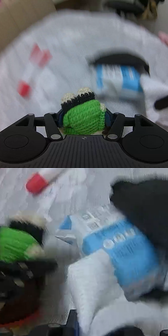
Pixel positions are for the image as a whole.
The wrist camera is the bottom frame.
Does the blue-and-white carton at [121, 250] sit beyond the 0.1m mark from the camera? -> yep
Estimate the camera's range to the white fluffy cloth at [93, 281]. Use metres. -> The camera is 0.138m from the white fluffy cloth at [93, 281].
The white fluffy cloth at [93, 281] to the green toy at [14, 245], how far (metres)? -> Looks like 0.114m.
closer one? the spot at pixel [87, 331] / the green toy at [14, 245] -> That's the spot at pixel [87, 331].
Is it more than 0.1m from the camera to the spot at pixel [126, 184]? -> yep
Find out if the spot at pixel [19, 278] is farther than 0.4m from the camera -> nope
